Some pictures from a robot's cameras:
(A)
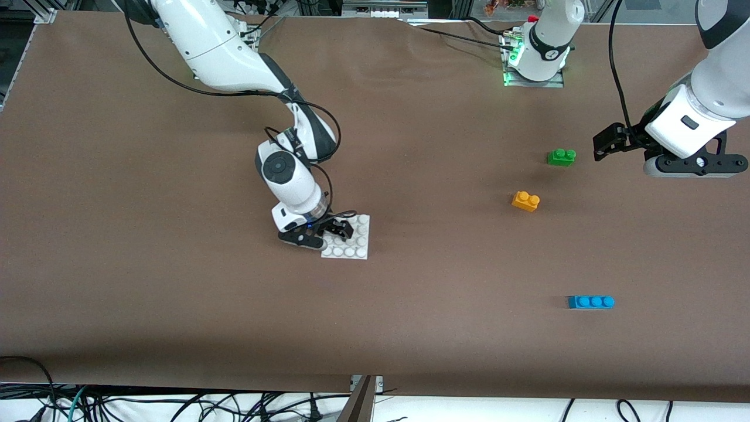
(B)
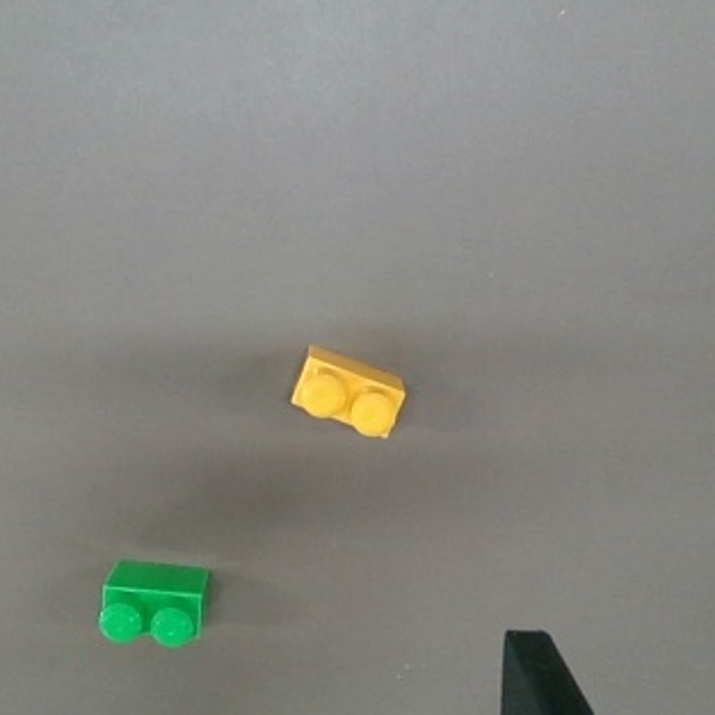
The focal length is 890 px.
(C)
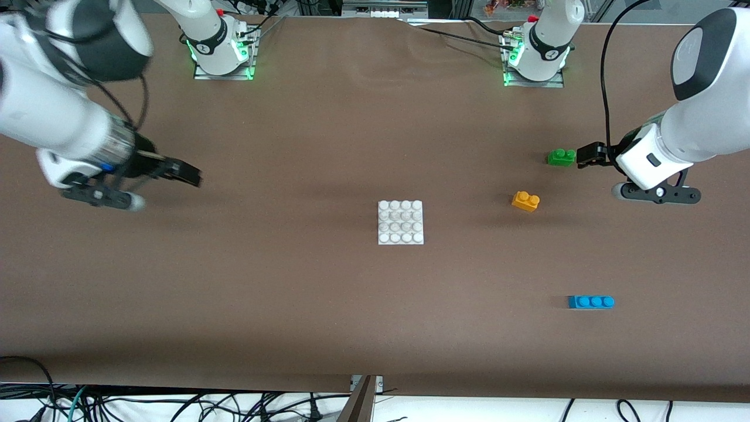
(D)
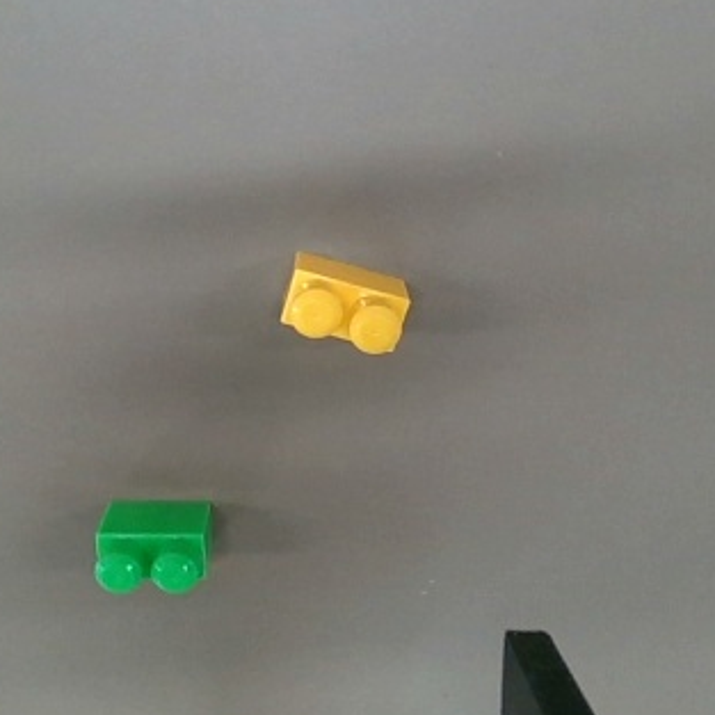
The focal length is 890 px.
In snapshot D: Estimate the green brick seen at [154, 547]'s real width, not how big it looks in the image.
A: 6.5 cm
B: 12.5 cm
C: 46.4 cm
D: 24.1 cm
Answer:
A
